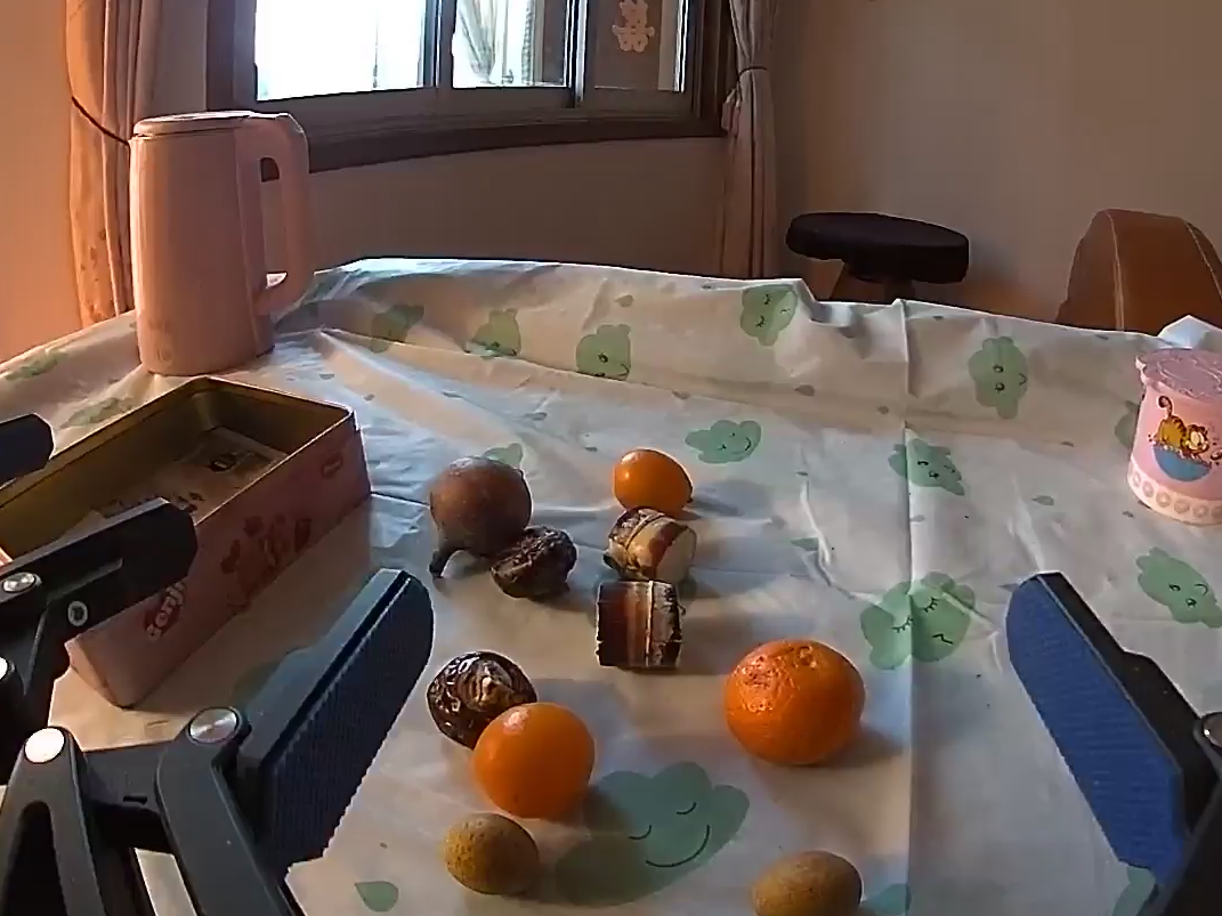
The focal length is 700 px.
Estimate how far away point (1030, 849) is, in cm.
16.8
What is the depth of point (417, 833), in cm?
16.8
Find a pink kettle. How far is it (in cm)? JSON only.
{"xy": [204, 291], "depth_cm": 46.1}
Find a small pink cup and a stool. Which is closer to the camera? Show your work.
Small pink cup: at (1206, 408), depth ≈ 32.5 cm
Stool: at (889, 254), depth ≈ 206.4 cm
Depths: 32.5 < 206.4
Closer to the camera: small pink cup
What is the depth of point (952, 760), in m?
0.207
